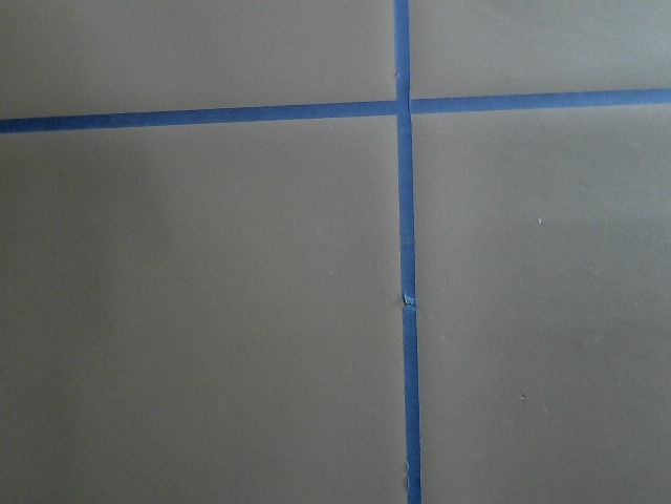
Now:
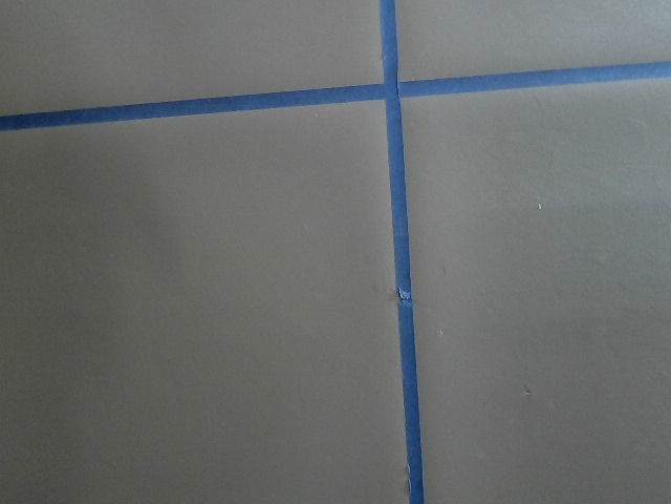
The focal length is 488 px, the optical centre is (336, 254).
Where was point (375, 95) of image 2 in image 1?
[388, 110]
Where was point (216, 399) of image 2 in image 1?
[226, 394]
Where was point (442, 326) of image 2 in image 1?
[444, 331]
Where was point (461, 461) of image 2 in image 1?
[458, 460]
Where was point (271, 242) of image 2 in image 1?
[284, 245]
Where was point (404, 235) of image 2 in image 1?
[410, 244]
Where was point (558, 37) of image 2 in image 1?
[561, 62]
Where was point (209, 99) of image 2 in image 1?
[230, 109]
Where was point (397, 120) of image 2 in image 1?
[408, 135]
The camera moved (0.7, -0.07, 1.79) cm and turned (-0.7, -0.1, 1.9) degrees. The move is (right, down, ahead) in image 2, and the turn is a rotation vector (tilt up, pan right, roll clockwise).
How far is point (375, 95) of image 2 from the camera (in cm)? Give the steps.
In image 1: (388, 110)
Lens distortion: small
Without the rotation = (388, 110) rotated by (0.7, 0.1, -1.9) degrees = (384, 102)
Disparity in x = 384 - 375 = 9 px, too small to triangulate
Estimated depth ~ 31.7 cm
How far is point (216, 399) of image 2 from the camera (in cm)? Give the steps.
In image 1: (226, 394)
Lens distortion: small
Without the rotation = (226, 394) rotated by (0.7, 0.1, -1.9) degrees = (232, 391)
Disparity in x = 232 - 216 = 16 px
Pixels from centre = 232 - 336 = -104 px
Depth = (focal length * move right - pixels from centre * move ahead) / disparity = (488 * 0.7 - (-104) * 1.79) / 16 = (341.6 - (-186.16)) / 16 = 527.76 / 16 = 33.0 cm
